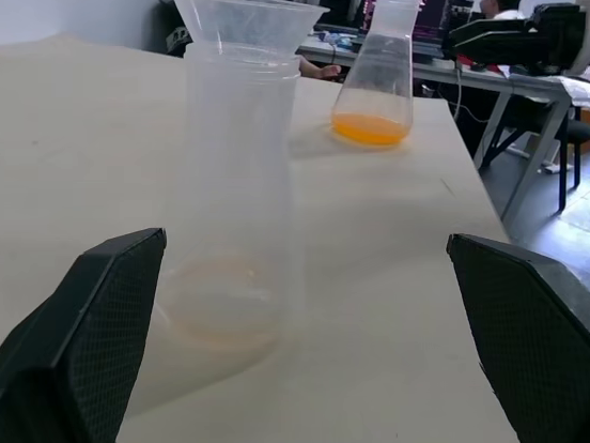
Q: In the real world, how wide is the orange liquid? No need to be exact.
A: 33 millimetres
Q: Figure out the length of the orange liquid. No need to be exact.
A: 80 millimetres
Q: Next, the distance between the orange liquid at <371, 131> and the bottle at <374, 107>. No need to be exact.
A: 26 millimetres
